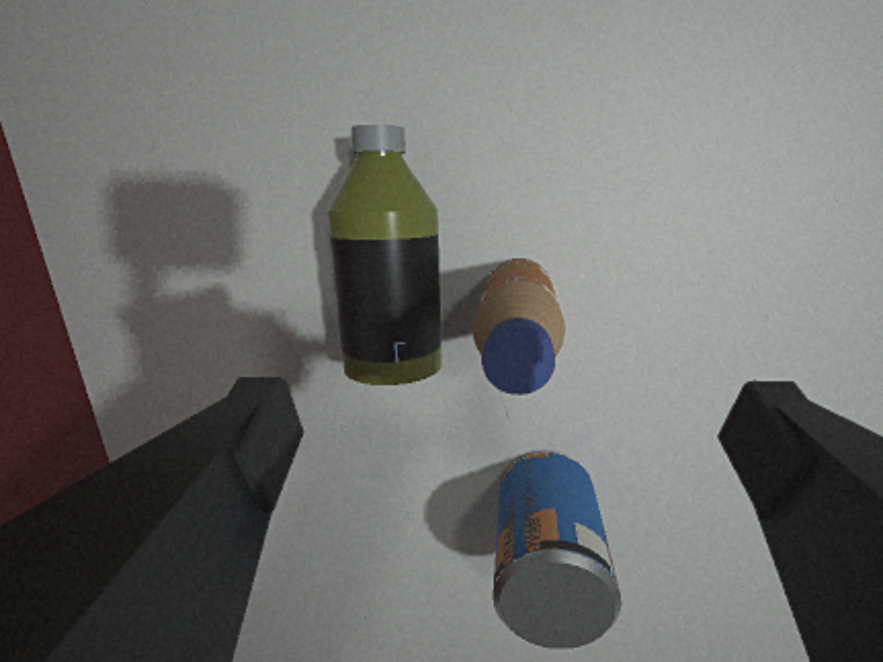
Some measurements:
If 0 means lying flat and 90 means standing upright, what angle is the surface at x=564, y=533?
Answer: 90 deg
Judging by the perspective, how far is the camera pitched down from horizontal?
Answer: 71 deg
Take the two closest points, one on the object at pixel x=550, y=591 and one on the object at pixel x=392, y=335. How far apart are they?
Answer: 10.2cm
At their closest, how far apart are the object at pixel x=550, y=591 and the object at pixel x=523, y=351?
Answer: 10.4cm
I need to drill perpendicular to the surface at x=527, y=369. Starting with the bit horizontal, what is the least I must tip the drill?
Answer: 90 deg
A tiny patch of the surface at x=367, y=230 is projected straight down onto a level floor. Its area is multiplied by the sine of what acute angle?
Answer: 90 deg
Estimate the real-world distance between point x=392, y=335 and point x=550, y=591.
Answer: 17.2cm
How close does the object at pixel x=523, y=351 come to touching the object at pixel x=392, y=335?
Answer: 2.7cm
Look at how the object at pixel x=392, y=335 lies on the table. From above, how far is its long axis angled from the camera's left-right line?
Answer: 89 deg
